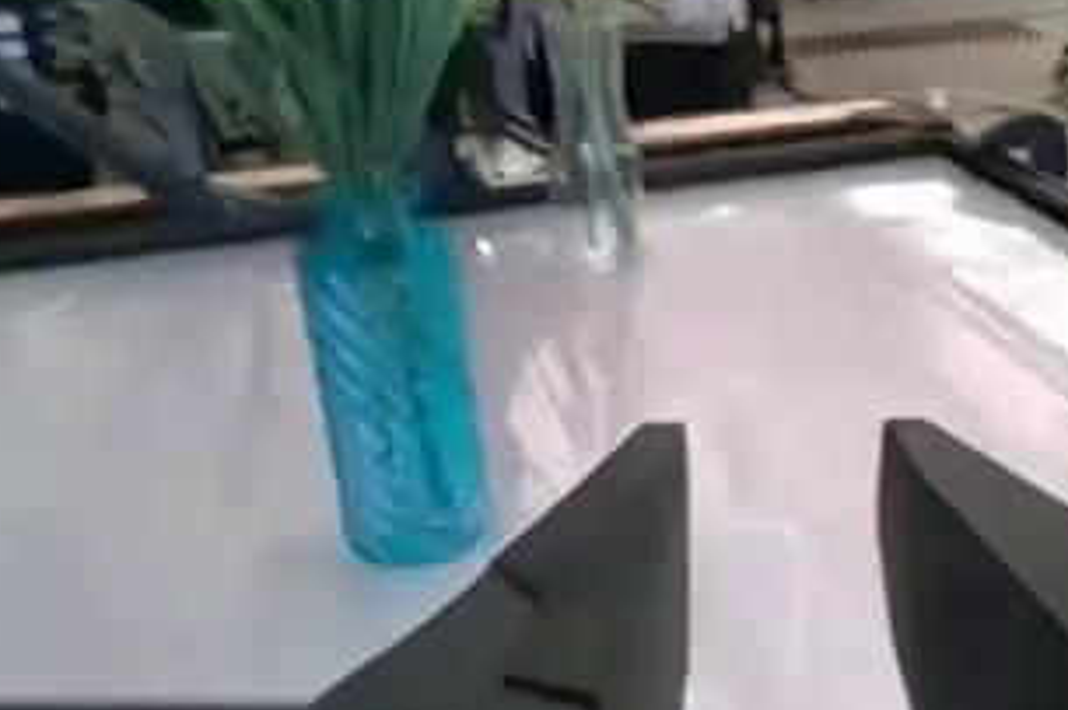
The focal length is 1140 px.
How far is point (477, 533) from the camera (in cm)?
41.7
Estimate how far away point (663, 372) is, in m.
0.534
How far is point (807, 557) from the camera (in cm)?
40.1
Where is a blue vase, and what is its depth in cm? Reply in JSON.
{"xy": [379, 267], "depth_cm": 37.2}
